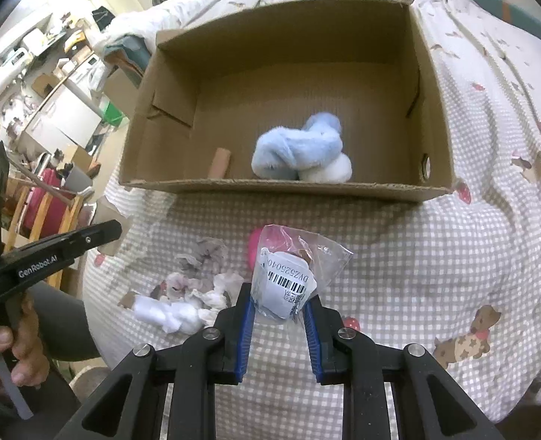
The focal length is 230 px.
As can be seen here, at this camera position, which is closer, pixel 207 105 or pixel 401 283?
pixel 401 283

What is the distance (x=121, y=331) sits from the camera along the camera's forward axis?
7.81 inches

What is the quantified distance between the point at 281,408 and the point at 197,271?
0.490 feet

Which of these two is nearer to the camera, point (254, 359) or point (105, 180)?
point (254, 359)

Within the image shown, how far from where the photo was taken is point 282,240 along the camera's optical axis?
0.115 m

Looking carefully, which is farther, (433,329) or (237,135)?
(237,135)

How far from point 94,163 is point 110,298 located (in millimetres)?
2032

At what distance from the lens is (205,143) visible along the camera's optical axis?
284mm

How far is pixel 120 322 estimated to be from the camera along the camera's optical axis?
20.4cm

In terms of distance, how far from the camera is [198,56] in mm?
232

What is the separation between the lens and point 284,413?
0.440 feet

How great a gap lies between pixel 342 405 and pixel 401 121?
0.273m

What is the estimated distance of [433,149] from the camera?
13.3 centimetres

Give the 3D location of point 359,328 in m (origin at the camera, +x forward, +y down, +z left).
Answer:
(0.153, 0.082, -0.068)

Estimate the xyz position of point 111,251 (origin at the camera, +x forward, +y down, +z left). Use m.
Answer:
(0.189, 0.028, 0.160)

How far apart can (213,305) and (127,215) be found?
212 mm

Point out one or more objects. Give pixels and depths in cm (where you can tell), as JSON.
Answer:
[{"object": "small peach roll", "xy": [219, 162], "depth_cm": 26.3}, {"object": "light blue plush", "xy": [300, 149], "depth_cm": 16.5}, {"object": "open cardboard box", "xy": [281, 187]}, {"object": "barcode label", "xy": [288, 273], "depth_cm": 9.6}]

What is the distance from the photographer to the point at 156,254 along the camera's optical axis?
241 millimetres
